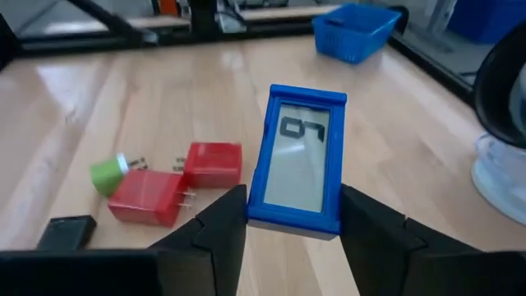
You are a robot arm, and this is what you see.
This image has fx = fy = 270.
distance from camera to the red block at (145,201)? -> 237 mm
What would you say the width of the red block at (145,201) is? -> 61 mm
